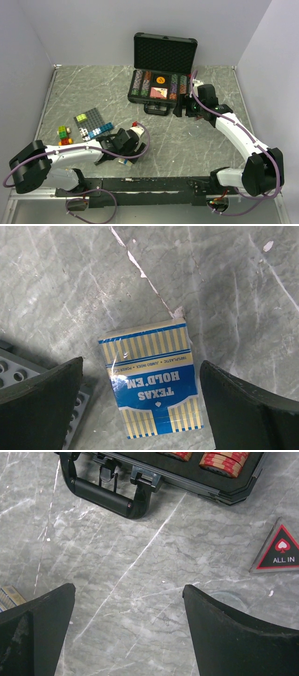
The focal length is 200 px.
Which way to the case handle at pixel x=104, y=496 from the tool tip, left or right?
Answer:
Should be left.
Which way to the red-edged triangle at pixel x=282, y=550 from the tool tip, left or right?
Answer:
Should be right.
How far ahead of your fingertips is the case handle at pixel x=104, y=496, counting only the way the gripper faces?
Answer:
16.0 centimeters.
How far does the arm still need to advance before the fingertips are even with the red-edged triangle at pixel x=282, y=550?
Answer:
About 7.6 centimeters.
